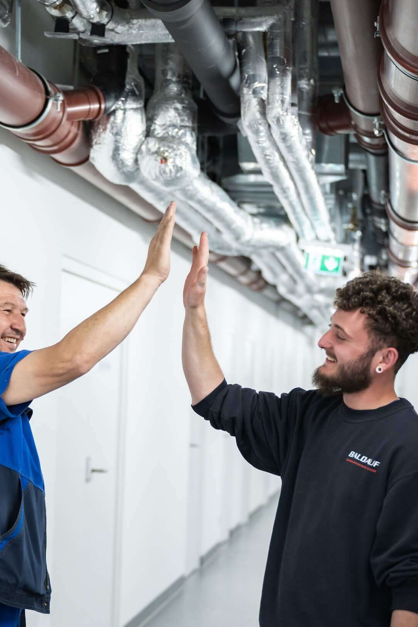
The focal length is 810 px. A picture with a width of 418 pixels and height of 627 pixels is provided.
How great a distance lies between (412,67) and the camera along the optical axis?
1924mm

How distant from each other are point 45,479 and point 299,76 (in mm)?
2036

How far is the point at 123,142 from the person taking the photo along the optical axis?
3343 mm

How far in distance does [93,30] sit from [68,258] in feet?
4.27

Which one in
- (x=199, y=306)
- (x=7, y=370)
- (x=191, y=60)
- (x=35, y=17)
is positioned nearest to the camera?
(x=7, y=370)

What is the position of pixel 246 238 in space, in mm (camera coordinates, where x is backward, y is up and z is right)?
(-4878, 446, 220)

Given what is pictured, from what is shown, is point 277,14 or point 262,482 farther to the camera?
point 262,482

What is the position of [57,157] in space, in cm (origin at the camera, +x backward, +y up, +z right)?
(-327, 62, -61)

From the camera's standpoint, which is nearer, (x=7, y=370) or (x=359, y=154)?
(x=7, y=370)

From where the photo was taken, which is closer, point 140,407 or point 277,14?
point 277,14

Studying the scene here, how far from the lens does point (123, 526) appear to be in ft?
15.5

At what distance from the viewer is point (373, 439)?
6.09 ft

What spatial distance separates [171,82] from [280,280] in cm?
361

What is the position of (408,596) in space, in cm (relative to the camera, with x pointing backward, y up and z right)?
(-170, -60, 42)

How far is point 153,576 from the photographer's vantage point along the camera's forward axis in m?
5.39

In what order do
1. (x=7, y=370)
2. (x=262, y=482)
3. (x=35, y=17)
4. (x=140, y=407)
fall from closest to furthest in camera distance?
(x=7, y=370) < (x=35, y=17) < (x=140, y=407) < (x=262, y=482)

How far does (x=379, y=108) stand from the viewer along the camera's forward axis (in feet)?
9.53

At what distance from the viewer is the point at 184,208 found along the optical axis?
420 cm

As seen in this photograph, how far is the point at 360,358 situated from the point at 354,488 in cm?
31

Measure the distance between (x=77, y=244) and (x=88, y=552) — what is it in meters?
1.61

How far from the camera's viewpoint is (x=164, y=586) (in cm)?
567

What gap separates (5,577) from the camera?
182 cm

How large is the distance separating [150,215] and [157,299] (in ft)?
3.56
